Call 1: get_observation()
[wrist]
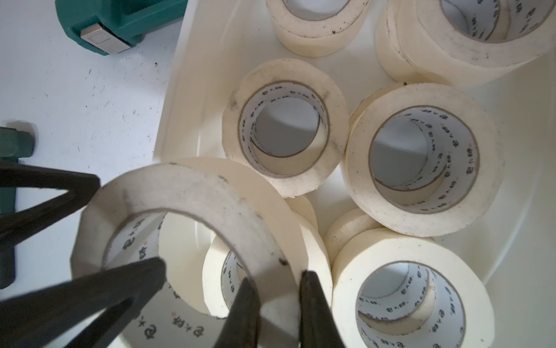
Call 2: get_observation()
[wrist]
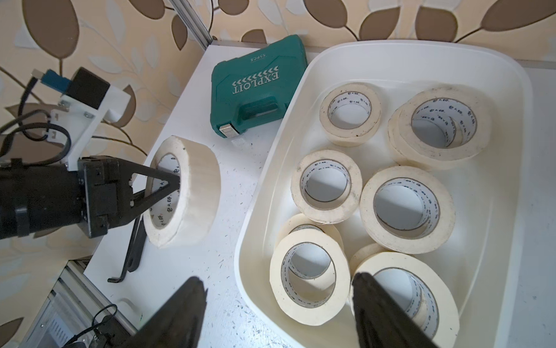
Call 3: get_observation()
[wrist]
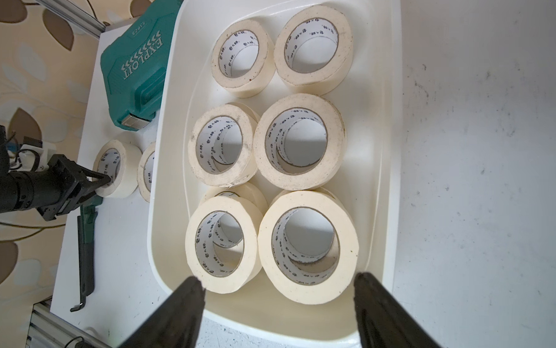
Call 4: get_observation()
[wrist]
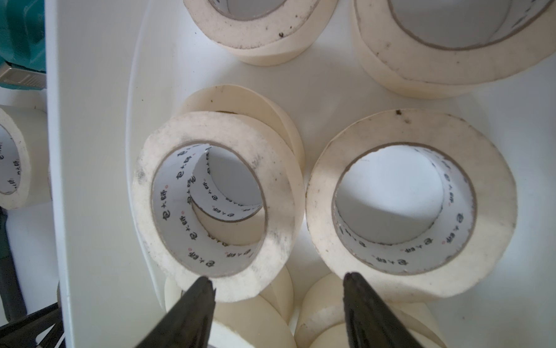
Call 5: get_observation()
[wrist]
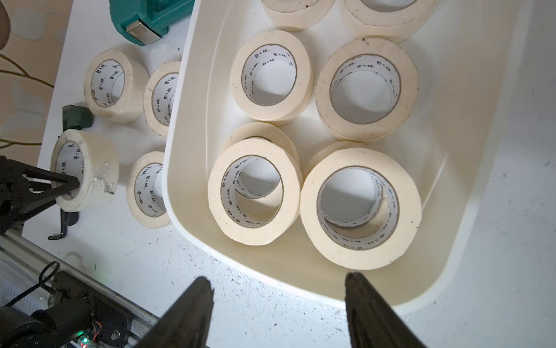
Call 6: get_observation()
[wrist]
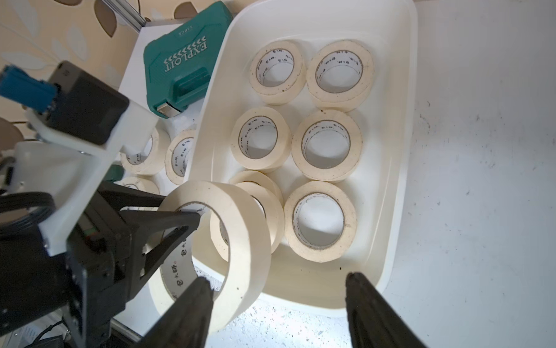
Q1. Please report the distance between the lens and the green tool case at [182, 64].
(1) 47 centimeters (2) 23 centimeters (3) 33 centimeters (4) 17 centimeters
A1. 1

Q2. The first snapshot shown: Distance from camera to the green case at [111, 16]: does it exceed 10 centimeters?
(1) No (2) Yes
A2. 2

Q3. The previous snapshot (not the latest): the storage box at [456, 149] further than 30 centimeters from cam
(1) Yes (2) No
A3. 2

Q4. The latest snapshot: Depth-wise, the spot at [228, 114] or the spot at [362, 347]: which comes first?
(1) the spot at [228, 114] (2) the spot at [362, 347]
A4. 2

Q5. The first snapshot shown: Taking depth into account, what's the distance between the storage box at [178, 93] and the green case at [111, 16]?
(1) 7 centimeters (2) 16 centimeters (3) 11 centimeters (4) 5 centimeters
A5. 2

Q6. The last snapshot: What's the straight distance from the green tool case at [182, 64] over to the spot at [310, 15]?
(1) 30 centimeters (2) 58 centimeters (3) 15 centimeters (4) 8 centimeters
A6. 1

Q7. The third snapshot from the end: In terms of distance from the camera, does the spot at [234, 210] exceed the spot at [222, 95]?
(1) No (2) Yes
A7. 2

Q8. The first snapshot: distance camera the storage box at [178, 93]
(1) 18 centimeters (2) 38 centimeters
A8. 1

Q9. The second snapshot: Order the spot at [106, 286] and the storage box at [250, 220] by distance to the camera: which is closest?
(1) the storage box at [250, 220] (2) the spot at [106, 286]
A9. 1

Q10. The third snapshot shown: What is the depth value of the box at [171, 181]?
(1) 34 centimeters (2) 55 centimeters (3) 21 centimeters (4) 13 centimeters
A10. 1

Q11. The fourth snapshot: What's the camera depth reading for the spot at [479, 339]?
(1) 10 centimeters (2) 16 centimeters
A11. 2

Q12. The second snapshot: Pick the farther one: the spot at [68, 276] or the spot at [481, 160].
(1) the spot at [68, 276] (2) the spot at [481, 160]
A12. 1

